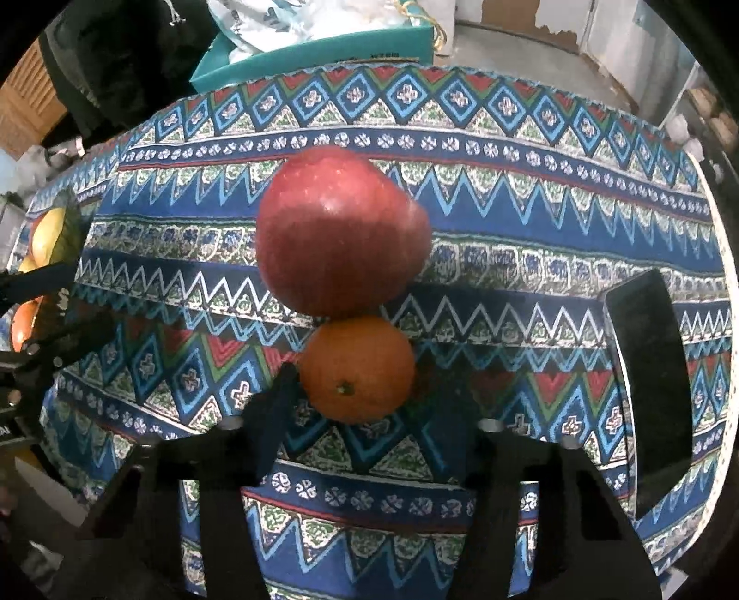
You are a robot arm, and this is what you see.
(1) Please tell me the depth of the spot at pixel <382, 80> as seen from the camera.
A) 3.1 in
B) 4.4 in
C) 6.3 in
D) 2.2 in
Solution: C) 6.3 in
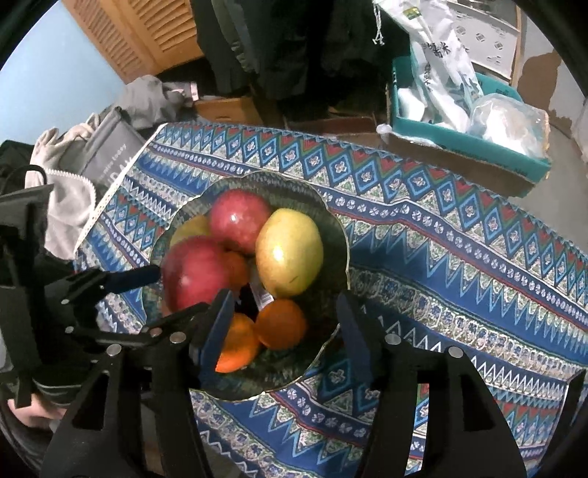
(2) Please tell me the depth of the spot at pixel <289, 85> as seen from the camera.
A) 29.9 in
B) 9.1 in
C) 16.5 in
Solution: C) 16.5 in
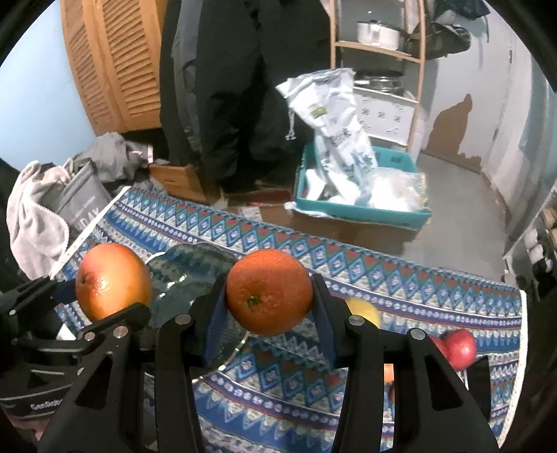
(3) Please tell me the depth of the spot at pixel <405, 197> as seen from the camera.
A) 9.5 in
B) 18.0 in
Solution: B) 18.0 in
